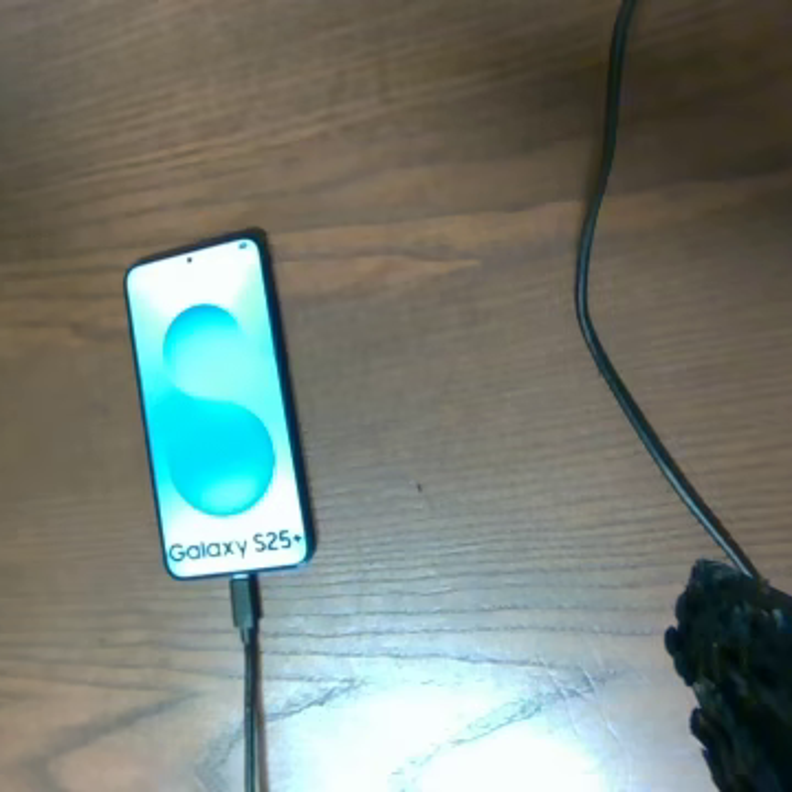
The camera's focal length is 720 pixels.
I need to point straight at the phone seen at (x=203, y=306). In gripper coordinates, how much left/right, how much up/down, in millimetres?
45 left; 34 down
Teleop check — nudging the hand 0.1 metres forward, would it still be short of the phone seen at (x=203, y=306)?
Yes
